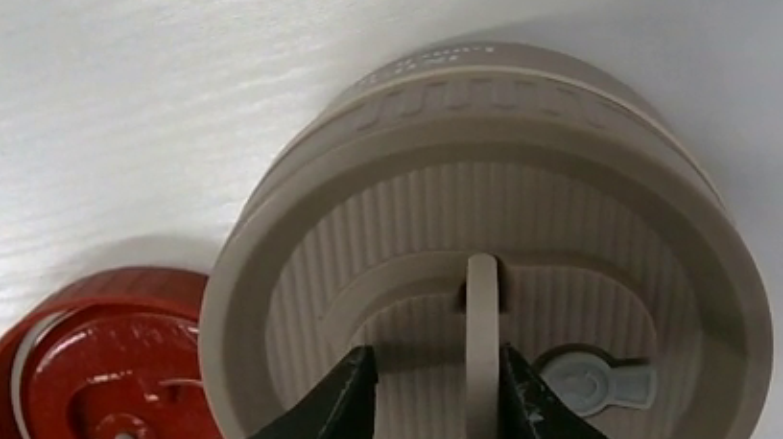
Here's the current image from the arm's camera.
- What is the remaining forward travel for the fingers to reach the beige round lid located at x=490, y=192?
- Approximately 1.8 cm.
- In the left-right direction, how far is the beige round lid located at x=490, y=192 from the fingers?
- I'd say 1.1 cm to the right.
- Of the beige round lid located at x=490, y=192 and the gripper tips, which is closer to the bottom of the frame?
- The gripper tips are closer to the bottom edge than the beige round lid located at x=490, y=192.
